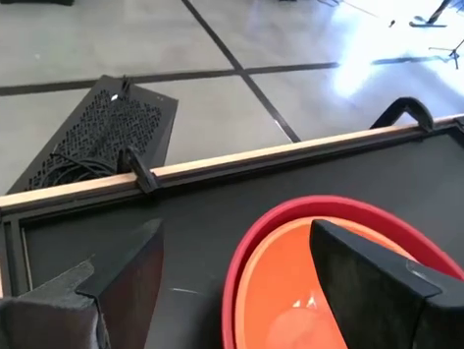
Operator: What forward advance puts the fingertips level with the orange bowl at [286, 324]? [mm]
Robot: About 146 millimeters, forward only.
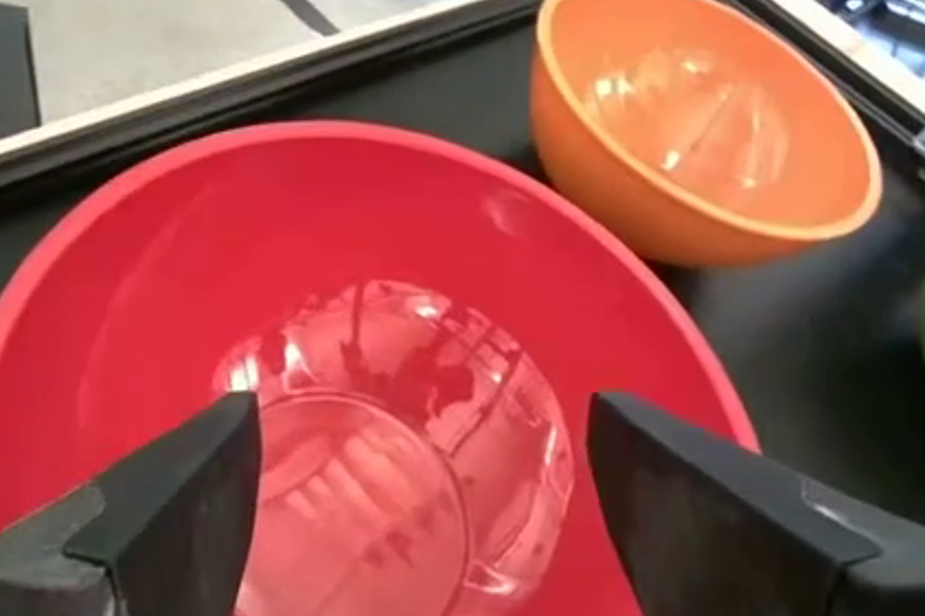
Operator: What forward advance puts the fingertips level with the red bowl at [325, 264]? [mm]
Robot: About 192 millimeters, forward only.
